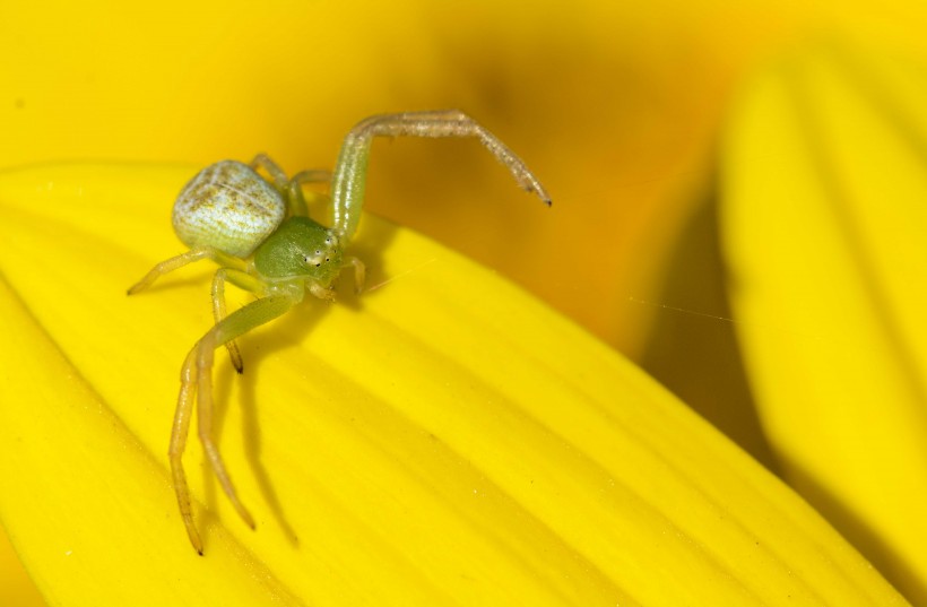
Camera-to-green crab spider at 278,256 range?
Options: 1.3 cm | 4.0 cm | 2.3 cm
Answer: 4.0 cm
